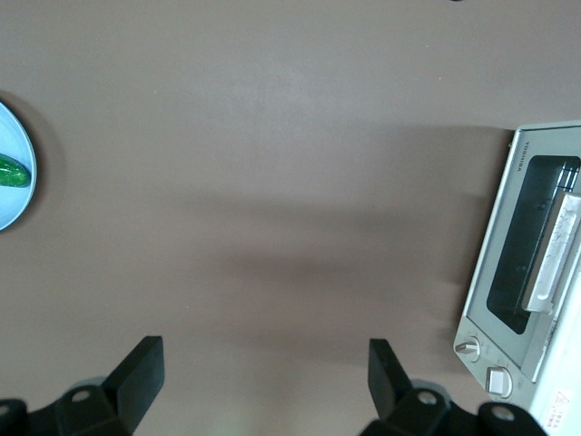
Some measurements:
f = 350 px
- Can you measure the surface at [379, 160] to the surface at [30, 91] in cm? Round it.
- 53 cm
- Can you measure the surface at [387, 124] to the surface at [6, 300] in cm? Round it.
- 67 cm
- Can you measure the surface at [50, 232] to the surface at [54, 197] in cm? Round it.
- 6 cm
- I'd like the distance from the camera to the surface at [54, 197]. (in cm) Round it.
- 54 cm
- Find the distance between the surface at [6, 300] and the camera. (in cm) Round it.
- 57 cm
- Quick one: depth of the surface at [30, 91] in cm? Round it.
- 51 cm
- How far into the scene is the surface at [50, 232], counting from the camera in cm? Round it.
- 55 cm
